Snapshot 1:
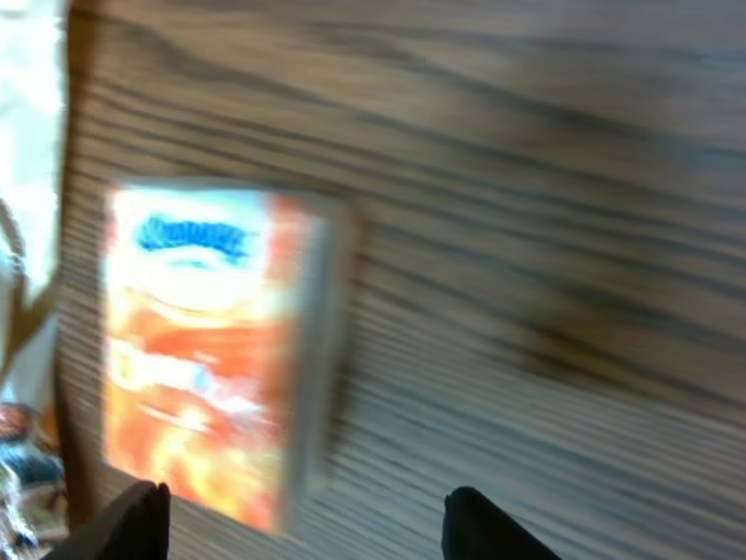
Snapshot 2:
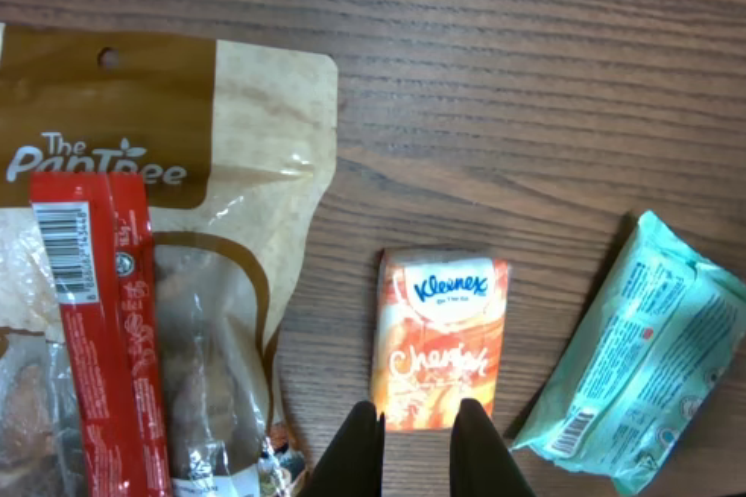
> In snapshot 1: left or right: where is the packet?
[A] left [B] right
A
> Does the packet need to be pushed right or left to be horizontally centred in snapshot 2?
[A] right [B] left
B
